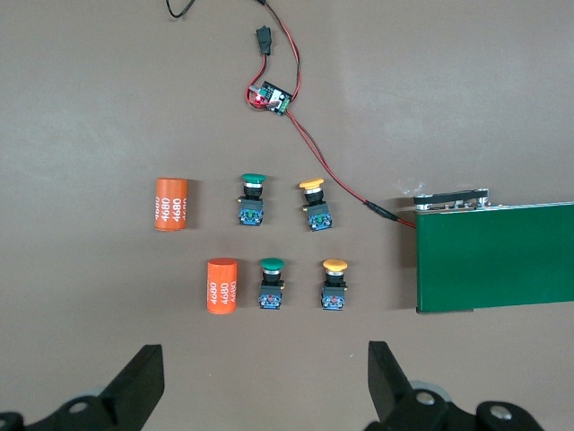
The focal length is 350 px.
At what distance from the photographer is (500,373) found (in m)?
0.609

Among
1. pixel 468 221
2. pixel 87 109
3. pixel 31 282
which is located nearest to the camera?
pixel 468 221

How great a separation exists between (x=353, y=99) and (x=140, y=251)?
1.399ft

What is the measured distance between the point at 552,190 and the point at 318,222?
1.262 ft

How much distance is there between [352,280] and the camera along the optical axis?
58.6cm

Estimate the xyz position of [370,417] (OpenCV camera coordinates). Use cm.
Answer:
(14.6, 35.6, 62.2)

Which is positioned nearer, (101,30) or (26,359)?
(101,30)

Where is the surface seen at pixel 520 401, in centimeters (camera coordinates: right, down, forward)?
(41.3, 32.6, 61.7)

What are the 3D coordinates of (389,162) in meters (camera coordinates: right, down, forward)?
(0.160, -0.090, 0.555)

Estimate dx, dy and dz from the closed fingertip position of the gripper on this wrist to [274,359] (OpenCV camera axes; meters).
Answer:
(-0.016, 0.183, 0.442)

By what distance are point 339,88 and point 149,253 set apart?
0.408 metres

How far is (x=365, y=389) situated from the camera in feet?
2.014

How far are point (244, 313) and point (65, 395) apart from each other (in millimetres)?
358

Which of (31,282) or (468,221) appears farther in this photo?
(31,282)

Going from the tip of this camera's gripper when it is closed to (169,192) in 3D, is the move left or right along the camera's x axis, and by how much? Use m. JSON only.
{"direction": "left", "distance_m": 0.170}

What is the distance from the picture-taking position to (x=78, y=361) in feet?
1.988

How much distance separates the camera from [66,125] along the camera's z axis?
546 mm

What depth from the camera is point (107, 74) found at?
21.04 inches

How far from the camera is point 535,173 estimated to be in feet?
1.823

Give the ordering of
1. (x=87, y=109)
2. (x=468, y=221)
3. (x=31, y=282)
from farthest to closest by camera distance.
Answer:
1. (x=31, y=282)
2. (x=87, y=109)
3. (x=468, y=221)

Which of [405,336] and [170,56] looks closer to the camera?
[170,56]

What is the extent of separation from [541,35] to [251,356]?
691 mm

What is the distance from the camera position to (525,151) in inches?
21.67

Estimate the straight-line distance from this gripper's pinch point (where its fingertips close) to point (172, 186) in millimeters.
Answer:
411

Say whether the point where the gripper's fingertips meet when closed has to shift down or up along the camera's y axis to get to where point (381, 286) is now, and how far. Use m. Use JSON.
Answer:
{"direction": "down", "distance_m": 0.051}

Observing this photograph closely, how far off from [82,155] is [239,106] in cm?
26.5

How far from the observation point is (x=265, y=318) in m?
0.596
